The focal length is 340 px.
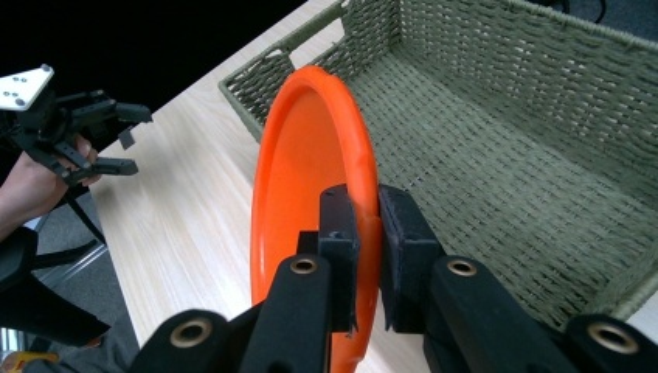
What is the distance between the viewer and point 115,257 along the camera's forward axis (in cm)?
45.3

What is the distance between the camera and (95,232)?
1.941 ft

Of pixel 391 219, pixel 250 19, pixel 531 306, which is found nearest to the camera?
pixel 391 219

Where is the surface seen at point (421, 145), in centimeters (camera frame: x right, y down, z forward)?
(10.9, -4.8, 39.7)

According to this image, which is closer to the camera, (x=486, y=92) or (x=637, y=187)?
(x=637, y=187)

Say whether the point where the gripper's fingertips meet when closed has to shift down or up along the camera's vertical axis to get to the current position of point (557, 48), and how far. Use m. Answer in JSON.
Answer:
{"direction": "up", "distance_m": 0.131}

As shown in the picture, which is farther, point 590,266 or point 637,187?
point 637,187

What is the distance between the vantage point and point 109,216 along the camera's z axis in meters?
0.496

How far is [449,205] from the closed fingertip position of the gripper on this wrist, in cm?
26.7

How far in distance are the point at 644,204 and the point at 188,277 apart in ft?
1.551

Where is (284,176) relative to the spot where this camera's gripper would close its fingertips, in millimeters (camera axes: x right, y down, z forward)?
(-39, -13, 118)

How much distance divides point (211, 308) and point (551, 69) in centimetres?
42.8

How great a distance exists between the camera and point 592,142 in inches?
13.37

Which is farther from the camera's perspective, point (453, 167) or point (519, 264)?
point (453, 167)

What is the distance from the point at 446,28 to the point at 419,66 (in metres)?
0.065

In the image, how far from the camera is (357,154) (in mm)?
96

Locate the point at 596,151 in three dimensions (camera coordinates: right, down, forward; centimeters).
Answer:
(26.9, -3.5, 33.6)

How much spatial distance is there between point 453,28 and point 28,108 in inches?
18.80

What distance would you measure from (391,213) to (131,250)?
1.540 feet

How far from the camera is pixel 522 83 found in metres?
0.362

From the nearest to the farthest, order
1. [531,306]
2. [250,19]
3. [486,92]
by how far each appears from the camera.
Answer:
[531,306] → [486,92] → [250,19]

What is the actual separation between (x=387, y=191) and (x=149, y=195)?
1.592 feet

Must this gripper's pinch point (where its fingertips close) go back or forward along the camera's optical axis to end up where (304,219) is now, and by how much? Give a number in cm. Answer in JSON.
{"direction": "forward", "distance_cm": 9.9}

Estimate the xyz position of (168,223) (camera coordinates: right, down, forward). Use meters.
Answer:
(-0.217, 0.050, 0.456)

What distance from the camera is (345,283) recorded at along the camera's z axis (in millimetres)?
76

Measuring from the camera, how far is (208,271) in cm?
40.1

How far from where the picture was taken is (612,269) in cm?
28.4
